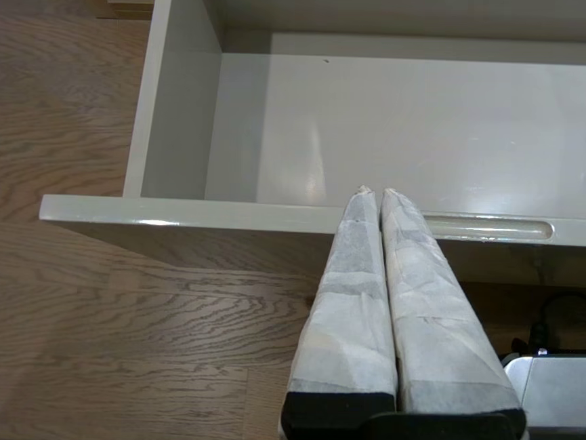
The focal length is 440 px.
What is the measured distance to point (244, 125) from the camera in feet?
1.834

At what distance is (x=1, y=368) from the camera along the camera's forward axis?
3.101 feet

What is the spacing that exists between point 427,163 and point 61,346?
2.679ft

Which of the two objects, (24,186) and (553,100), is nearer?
(553,100)

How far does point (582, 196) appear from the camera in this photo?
480mm

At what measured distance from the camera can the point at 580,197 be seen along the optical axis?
480mm

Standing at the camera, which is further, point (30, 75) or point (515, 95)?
point (30, 75)

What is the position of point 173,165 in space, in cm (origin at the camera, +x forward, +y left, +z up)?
(44.6, 11.5, 5.2)

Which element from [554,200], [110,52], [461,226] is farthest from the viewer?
[110,52]

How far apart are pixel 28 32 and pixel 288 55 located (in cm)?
88.2

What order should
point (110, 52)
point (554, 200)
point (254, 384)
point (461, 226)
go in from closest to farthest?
point (461, 226) < point (554, 200) < point (254, 384) < point (110, 52)

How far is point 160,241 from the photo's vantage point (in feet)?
1.285

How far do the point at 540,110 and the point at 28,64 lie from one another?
1131 millimetres

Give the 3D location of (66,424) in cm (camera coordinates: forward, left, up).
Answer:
(89.6, 43.6, -39.8)

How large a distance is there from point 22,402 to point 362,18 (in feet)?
3.096

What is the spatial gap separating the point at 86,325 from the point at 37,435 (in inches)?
8.29

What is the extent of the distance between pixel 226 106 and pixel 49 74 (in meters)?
0.748

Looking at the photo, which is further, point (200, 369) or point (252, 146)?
point (200, 369)

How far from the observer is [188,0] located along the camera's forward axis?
470mm

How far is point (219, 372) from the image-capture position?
2.870 ft

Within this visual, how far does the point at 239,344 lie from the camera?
0.883m

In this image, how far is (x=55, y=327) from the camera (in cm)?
94.5

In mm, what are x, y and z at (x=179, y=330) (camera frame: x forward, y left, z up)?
(904, 221, -221)
